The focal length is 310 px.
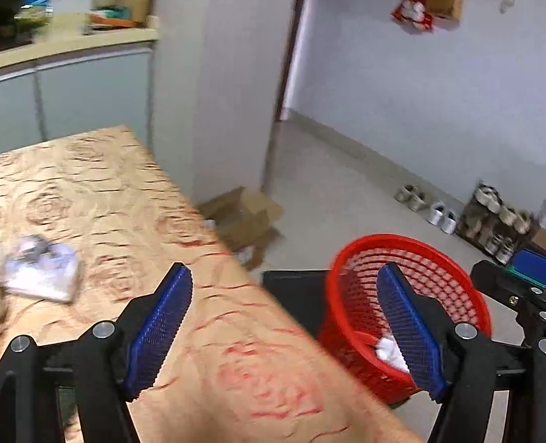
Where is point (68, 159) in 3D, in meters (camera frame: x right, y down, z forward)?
(-0.297, -0.082, 0.378)

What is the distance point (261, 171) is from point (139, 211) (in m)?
0.85

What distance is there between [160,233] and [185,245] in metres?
0.03

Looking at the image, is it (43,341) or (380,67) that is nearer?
(43,341)

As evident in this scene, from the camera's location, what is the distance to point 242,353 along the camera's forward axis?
0.23 meters

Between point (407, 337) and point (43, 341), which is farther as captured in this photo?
point (43, 341)

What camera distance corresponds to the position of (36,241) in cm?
21.9

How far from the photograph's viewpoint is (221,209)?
1059 mm

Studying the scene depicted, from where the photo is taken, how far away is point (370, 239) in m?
0.36

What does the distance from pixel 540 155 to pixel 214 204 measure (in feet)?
5.47

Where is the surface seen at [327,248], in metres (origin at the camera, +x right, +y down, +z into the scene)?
(0.231, 0.119, 1.322)

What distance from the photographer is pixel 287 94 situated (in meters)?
2.27

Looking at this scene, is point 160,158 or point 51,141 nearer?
point 51,141

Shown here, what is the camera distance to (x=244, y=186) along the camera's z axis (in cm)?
113.2

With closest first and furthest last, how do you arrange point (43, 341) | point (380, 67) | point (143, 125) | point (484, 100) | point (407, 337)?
point (407, 337), point (43, 341), point (143, 125), point (484, 100), point (380, 67)

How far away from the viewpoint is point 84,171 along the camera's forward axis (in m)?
0.36

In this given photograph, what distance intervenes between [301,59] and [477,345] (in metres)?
2.37

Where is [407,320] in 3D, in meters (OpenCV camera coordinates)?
(0.041, 0.032, 0.088)

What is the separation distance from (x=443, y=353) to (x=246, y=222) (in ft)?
3.13

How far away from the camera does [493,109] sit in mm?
1313

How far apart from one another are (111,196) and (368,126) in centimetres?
190.6

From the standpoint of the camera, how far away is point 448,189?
1.70 metres

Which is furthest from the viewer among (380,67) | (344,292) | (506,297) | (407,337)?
(380,67)
